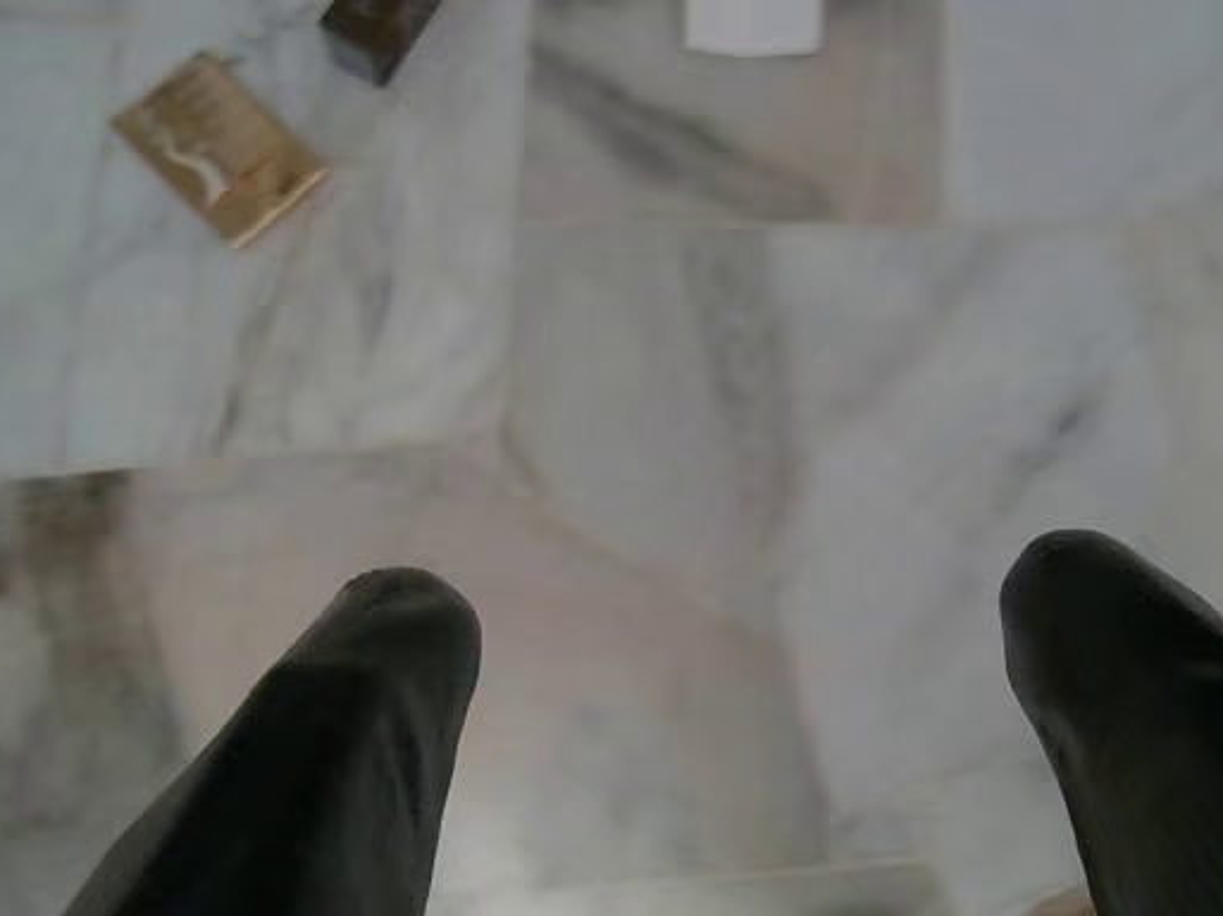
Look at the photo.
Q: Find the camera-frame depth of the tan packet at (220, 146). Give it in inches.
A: From where the picture was taken, the tan packet at (220, 146) is about 27.9 inches away.
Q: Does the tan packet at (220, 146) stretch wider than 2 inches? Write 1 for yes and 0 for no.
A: 1
